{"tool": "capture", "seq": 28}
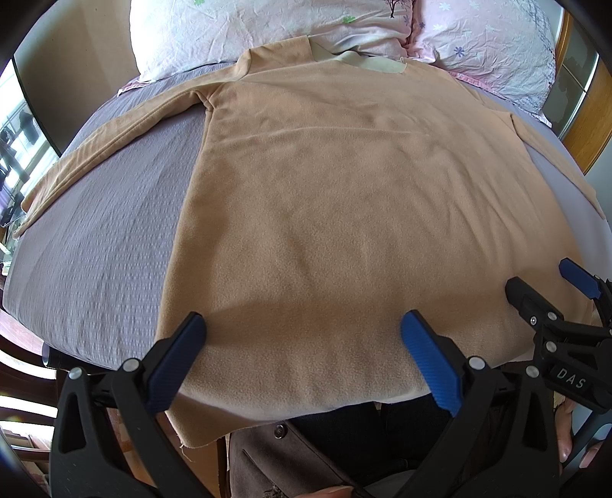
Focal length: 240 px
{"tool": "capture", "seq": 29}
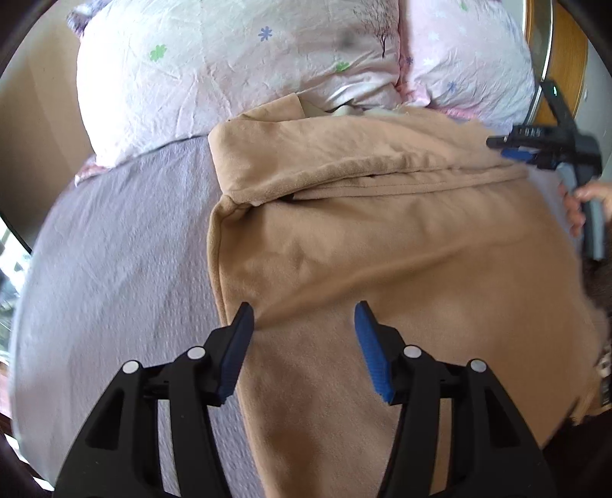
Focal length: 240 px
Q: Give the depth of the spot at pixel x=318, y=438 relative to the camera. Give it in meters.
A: 0.088 meters.
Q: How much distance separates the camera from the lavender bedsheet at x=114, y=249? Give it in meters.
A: 0.160 meters.
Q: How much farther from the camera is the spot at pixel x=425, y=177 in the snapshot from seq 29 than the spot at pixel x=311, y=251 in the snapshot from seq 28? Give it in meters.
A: 0.075 meters.
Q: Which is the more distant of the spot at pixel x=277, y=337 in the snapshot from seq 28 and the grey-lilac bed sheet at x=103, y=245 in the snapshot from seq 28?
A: The grey-lilac bed sheet at x=103, y=245 in the snapshot from seq 28.
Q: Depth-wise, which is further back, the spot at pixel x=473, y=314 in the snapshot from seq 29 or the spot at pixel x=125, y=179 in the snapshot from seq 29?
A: The spot at pixel x=125, y=179 in the snapshot from seq 29.
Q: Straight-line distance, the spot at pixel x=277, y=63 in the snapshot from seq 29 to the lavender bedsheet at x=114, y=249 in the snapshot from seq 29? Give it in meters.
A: 0.260 meters.
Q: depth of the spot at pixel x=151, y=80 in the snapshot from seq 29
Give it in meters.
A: 0.170 meters.
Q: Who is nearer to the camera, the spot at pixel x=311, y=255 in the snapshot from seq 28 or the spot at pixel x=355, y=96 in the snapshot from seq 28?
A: The spot at pixel x=311, y=255 in the snapshot from seq 28.
